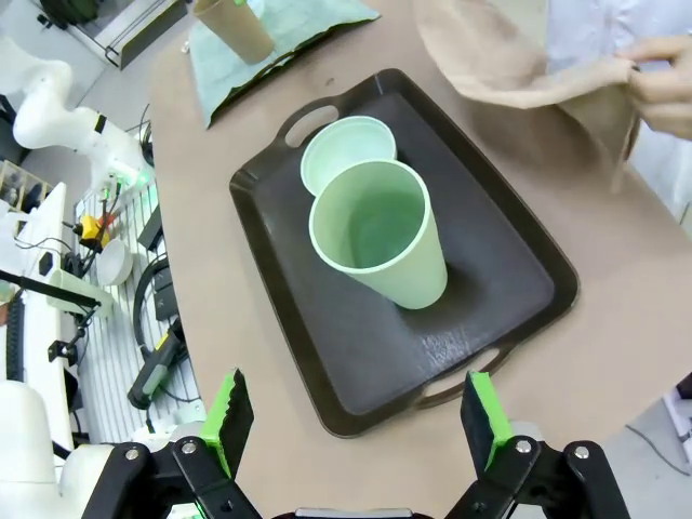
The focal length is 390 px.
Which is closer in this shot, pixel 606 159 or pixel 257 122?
pixel 606 159

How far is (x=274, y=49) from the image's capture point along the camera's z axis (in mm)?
628

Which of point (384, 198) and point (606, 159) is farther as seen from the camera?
point (606, 159)

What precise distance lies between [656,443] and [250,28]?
1.618m

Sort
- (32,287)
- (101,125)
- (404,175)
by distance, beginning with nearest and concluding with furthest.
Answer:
1. (404,175)
2. (32,287)
3. (101,125)

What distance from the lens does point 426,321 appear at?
388 millimetres

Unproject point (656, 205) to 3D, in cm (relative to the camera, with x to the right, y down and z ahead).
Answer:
(32.4, -6.7, 32.3)

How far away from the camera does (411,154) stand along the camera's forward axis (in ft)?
1.491

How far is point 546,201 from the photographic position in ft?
1.229

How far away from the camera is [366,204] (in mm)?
323

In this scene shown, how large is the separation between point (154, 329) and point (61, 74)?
0.671 metres

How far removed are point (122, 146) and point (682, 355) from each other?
1146 millimetres

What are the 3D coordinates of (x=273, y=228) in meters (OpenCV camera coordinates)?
(-0.102, -0.053, 0.502)

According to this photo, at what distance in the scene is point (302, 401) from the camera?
415 millimetres

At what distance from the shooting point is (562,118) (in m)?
0.393

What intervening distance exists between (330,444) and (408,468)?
8.7 centimetres

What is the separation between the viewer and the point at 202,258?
54.0cm

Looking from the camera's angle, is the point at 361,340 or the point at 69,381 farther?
the point at 69,381

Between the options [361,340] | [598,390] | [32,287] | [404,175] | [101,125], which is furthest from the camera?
[101,125]

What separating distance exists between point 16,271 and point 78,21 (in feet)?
11.619

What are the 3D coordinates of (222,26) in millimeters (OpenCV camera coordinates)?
(-213, -400, 537)

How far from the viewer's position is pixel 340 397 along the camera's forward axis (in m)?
0.398

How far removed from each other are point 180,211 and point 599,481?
25.24 inches
